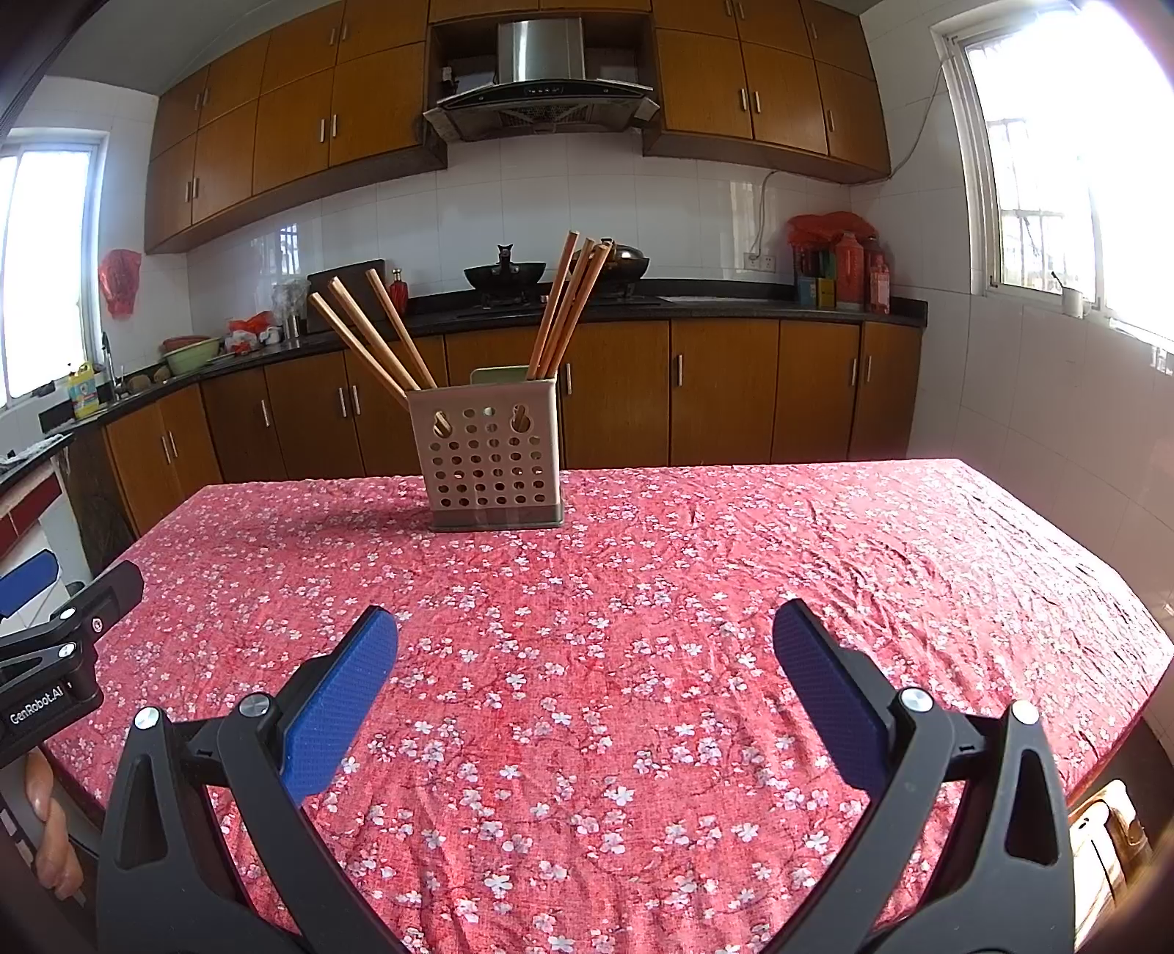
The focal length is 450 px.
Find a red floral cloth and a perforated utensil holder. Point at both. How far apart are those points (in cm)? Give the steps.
Red floral cloth: pixel (588, 759), depth ≈ 20.3 cm
Perforated utensil holder: pixel (486, 442), depth ≈ 38.9 cm
Gap across the image ≈ 19.8 cm
Depth gap = 38.9 − 20.3 = 18.6 cm
Straight-line distance = √(gap across the image² + depth gap²) = √(19.8² + 18.6²) = 27.2 cm
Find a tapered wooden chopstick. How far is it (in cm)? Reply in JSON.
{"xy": [532, 376], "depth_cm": 36.5}
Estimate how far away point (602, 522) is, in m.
0.437
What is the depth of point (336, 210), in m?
1.635
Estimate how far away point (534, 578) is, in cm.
35.6
